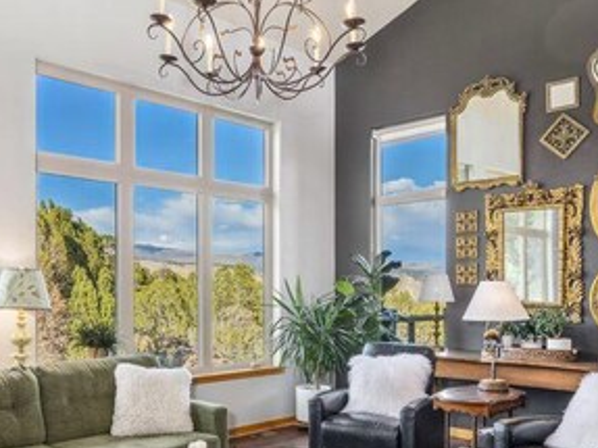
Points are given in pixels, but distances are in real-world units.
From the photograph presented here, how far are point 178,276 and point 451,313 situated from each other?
2.44 meters

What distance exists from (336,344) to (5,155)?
3.14m

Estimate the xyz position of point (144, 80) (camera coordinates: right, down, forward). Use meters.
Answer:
(-1.27, -1.15, 5.49)

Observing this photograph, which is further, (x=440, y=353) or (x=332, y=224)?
(x=332, y=224)

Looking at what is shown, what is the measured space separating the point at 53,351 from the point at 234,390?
5.73 ft

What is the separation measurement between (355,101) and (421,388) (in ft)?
10.8

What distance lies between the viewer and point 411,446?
4.14 meters

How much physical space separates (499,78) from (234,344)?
10.5 feet

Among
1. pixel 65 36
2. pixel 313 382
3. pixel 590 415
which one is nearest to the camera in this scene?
pixel 590 415

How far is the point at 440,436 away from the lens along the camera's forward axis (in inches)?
178

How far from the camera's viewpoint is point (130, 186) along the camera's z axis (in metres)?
5.44

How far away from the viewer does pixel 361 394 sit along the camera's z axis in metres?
4.63

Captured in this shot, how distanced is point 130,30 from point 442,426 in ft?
12.5

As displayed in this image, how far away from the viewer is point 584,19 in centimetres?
548

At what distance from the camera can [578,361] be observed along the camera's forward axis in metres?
5.03

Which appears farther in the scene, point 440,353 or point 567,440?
point 440,353

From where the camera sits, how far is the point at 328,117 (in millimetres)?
6980

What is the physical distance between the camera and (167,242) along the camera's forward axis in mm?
5706

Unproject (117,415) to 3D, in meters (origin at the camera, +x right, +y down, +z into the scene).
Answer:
(-1.13, 1.19, 3.93)

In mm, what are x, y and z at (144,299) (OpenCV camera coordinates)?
(-1304, 636, 5463)

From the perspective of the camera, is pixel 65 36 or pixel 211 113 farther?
pixel 211 113

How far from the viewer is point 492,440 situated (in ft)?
13.0

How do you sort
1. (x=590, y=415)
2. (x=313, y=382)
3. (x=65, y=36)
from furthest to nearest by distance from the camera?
(x=313, y=382) → (x=65, y=36) → (x=590, y=415)
